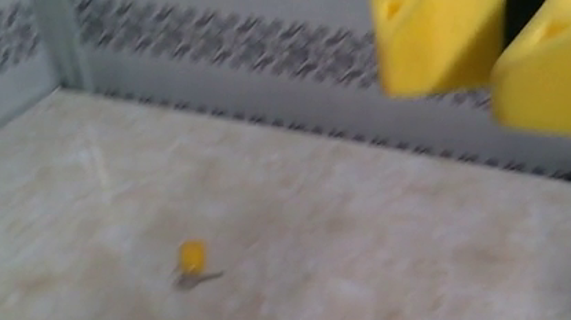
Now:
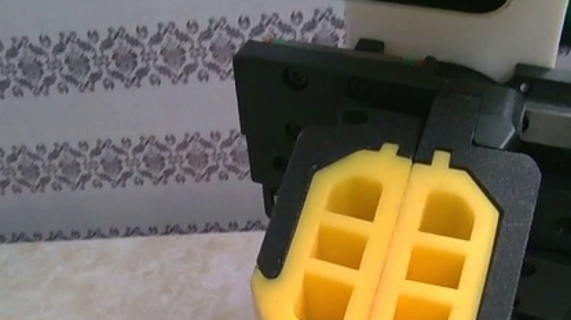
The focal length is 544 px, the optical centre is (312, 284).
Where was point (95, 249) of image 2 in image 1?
[221, 128]
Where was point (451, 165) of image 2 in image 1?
out of view
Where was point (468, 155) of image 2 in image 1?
moved
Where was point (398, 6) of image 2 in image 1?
moved
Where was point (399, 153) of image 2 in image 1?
out of view
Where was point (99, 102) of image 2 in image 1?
out of view
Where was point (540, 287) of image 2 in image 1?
moved
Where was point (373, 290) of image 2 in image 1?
moved
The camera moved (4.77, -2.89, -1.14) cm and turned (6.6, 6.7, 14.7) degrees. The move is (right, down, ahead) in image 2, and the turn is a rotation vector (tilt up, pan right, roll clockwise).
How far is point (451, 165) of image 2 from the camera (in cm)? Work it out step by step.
Same point in image 1: out of view, so can't triangulate
Estimated depth: about 11.7 cm
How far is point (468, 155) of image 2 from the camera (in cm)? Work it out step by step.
Same point in image 1: it moved, so can't triangulate
Estimated depth: about 11.7 cm
